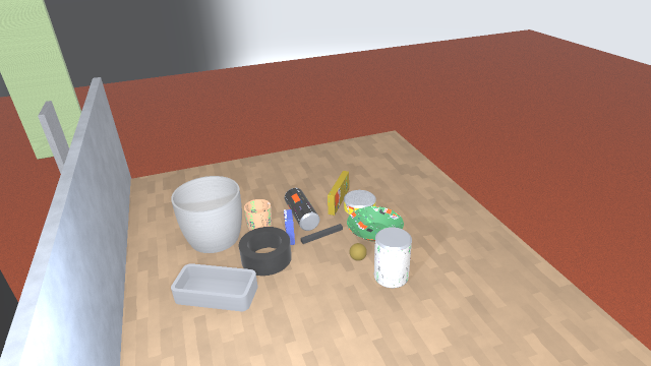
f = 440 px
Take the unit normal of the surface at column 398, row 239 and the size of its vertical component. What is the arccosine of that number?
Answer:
about 0°
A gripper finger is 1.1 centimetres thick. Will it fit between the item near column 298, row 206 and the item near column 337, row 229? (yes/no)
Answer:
yes
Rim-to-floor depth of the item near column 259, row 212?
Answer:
about 7.9 centimetres
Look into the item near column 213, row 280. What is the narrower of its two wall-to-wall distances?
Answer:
about 6.7 centimetres
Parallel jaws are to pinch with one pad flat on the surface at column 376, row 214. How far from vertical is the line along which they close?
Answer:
about 43°
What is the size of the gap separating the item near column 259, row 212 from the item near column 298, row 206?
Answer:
about 6.3 centimetres
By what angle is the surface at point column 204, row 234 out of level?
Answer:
about 84°
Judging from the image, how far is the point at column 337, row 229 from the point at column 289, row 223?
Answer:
about 13.4 centimetres
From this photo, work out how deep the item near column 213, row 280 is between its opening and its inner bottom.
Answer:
about 3.1 centimetres
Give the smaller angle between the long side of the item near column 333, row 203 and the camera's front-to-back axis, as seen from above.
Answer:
about 20°
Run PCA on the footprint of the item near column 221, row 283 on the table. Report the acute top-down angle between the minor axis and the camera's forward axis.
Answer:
about 10°
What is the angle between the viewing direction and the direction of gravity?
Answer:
about 58°
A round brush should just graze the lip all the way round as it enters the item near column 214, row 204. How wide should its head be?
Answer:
about 14.7 centimetres
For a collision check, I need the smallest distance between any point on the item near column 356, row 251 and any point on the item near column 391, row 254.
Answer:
about 3.5 centimetres
